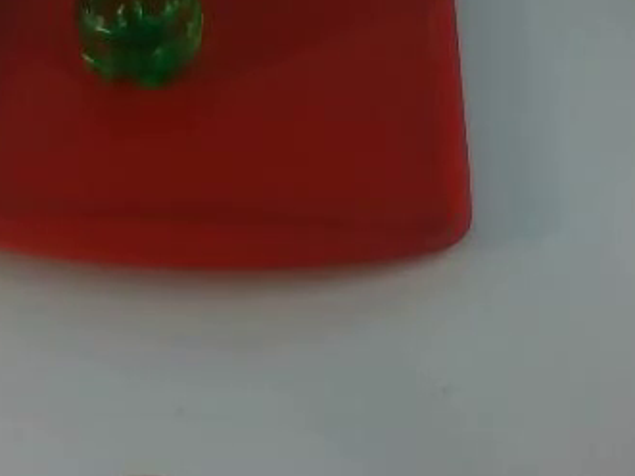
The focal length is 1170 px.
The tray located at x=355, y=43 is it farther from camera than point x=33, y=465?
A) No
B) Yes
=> B)
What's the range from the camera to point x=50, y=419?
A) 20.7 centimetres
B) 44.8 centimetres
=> B)
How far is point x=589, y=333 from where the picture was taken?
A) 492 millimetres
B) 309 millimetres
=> A)
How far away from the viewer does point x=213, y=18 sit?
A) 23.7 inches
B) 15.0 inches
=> A)
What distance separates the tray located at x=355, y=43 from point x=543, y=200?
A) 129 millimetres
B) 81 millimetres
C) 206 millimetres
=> A)
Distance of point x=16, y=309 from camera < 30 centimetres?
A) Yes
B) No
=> B)
